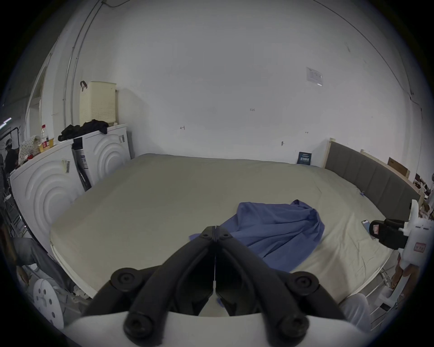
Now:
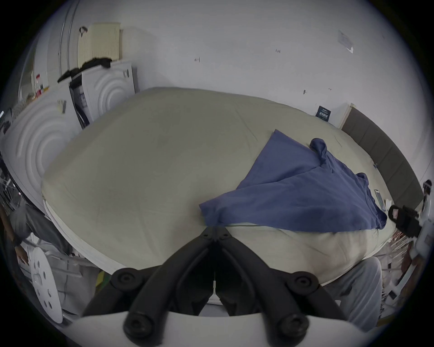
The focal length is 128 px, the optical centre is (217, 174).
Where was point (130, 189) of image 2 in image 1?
[126, 260]
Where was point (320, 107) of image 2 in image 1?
[300, 153]
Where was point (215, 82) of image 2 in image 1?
[199, 149]
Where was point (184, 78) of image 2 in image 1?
[173, 146]
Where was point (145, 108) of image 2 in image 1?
[137, 183]
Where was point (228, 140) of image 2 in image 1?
[197, 222]
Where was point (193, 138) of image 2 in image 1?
[170, 221]
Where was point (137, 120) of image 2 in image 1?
[130, 197]
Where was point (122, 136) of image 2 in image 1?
[118, 213]
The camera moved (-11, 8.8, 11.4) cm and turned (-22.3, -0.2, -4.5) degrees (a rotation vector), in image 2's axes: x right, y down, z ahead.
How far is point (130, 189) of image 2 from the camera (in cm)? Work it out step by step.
Match in image 1: (126, 260)
Lens distortion: too large to triangulate
Depth: about 22.5 cm
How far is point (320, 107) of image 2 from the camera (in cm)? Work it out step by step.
Match in image 1: (300, 153)
Lens distortion: too large to triangulate
Depth: about 87.2 cm
